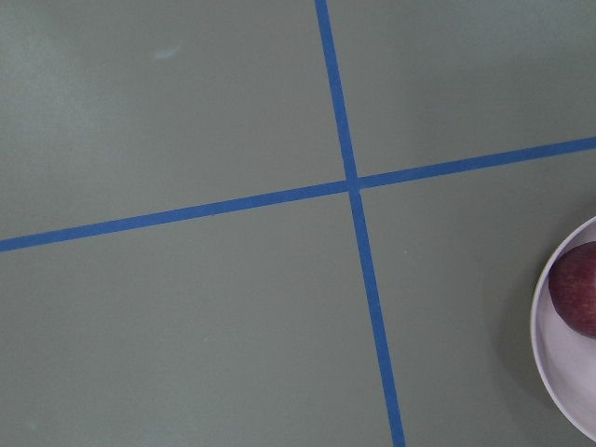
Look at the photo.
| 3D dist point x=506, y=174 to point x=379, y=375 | 207 mm |
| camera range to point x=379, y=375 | 371 mm |
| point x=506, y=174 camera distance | 377 mm |
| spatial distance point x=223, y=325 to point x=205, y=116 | 186 mm |
